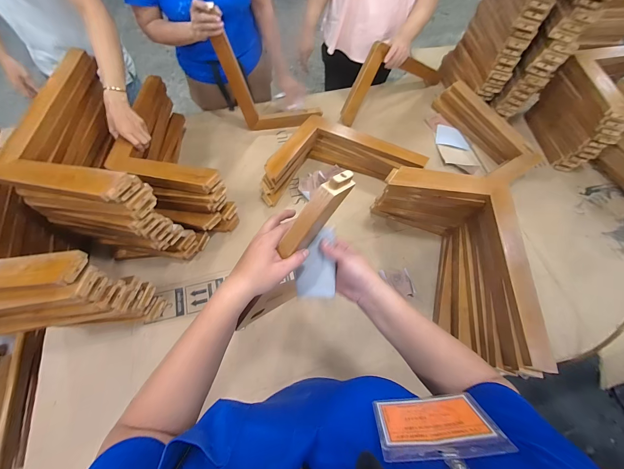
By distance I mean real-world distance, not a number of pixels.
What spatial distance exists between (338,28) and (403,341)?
48.45 inches

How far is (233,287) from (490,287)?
24.65 inches

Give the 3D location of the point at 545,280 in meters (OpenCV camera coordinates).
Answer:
(0.729, 0.142, 0.855)

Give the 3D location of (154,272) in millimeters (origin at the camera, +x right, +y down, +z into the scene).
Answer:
(-531, 127, 924)

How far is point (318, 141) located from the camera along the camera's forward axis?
103.7 centimetres

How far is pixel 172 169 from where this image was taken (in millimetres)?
784

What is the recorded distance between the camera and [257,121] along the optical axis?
3.592ft

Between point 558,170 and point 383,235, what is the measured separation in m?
0.735

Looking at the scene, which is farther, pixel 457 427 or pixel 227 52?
pixel 227 52

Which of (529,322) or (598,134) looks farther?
(598,134)

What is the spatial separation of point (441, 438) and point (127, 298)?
0.707 meters

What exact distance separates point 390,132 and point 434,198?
20.30 inches

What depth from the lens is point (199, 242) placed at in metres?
0.929

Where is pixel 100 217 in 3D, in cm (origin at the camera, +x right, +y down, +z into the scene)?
(-52.5, -4.3, 67.8)

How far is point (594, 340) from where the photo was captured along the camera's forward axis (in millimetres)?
781

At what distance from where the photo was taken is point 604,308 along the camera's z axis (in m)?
0.844

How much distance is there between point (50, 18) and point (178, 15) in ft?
1.296

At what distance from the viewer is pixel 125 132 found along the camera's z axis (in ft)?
2.577

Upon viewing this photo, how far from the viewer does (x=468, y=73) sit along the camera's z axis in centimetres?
110.2

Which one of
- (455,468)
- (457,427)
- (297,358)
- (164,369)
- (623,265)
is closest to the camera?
(455,468)

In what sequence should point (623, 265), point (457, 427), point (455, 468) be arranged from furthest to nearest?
1. point (623, 265)
2. point (457, 427)
3. point (455, 468)

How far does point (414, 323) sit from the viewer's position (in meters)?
0.402

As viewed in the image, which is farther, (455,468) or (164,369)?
(164,369)
